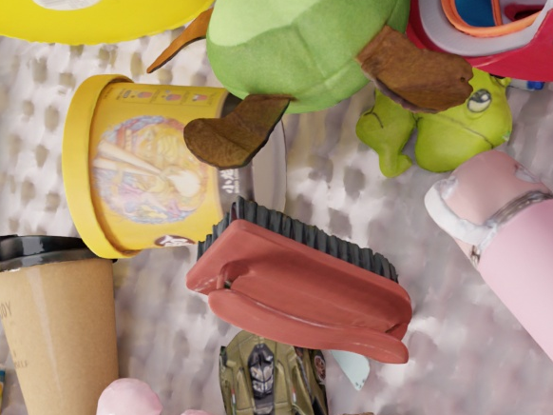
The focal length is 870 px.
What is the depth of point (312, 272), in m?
0.497
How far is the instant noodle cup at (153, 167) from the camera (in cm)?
56.0
